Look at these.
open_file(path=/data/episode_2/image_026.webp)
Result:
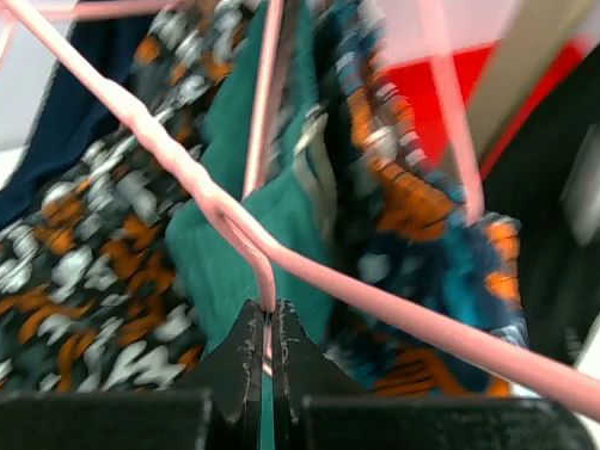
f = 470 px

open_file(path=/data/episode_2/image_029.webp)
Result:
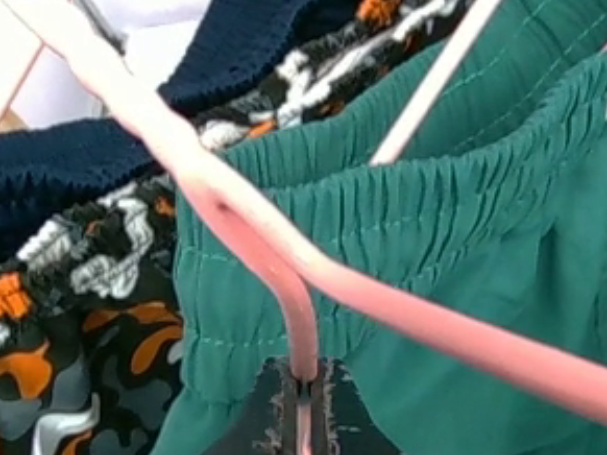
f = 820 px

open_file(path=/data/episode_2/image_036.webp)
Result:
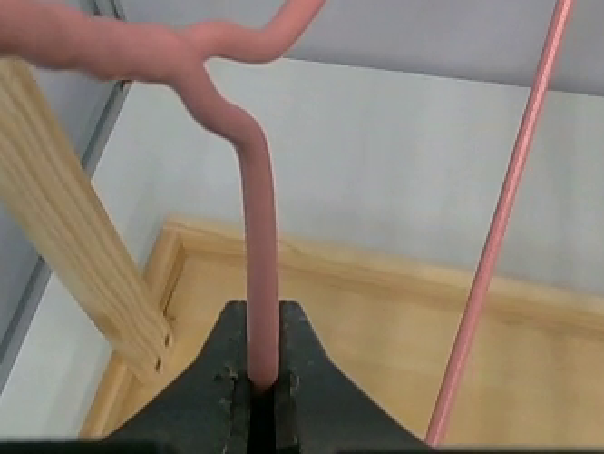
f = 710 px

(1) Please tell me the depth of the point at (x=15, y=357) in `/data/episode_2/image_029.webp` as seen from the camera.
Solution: approximately 0.255 m
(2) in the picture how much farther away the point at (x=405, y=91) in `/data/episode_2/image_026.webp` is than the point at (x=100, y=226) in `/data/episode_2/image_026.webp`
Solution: approximately 0.537 m
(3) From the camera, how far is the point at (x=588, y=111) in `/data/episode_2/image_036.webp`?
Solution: approximately 0.732 m
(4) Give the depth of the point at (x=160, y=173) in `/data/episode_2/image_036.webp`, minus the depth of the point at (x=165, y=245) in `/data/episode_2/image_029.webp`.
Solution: 0.456 m
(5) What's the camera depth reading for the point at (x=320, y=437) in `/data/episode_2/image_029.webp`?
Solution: approximately 0.103 m
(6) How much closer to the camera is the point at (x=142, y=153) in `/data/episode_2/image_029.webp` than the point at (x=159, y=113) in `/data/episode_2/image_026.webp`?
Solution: 0.072 m
